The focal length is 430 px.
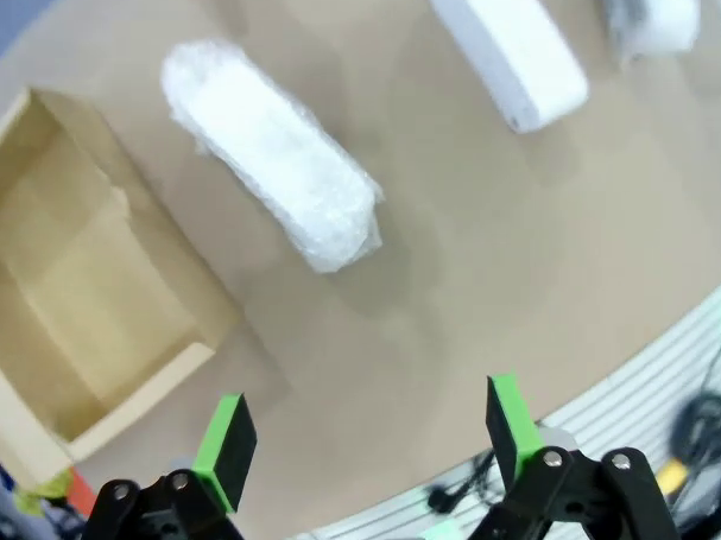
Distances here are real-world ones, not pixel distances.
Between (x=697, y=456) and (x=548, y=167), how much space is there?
61.7 cm

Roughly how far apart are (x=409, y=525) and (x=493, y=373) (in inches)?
13.37

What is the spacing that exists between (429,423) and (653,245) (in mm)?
278

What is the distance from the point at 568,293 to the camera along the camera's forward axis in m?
0.359

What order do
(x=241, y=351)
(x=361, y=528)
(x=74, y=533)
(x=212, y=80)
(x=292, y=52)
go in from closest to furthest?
(x=212, y=80) < (x=292, y=52) < (x=241, y=351) < (x=361, y=528) < (x=74, y=533)

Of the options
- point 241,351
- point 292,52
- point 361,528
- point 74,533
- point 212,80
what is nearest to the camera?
point 212,80

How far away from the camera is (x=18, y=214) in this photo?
1.055ft

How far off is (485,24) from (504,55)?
25 mm

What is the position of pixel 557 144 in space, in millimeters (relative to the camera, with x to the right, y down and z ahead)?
(169, -108, 334)

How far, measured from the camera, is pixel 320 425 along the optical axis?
373 mm

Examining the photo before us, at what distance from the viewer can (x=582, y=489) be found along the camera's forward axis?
0.279 ft

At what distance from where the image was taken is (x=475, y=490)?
1.724ft

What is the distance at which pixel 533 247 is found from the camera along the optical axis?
1.147 feet

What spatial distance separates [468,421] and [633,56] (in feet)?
1.268

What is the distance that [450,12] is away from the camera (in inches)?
11.18

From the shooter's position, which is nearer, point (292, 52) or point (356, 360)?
point (292, 52)

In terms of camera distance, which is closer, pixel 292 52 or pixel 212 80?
pixel 212 80

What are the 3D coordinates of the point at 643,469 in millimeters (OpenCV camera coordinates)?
(68, 48, 81)

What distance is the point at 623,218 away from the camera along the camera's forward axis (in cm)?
34.8

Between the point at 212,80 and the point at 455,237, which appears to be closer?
the point at 212,80

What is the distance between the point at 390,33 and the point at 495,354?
11.31 inches

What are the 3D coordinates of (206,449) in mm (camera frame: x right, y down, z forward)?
(-45, 52, 112)

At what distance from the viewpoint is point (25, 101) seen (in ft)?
0.732
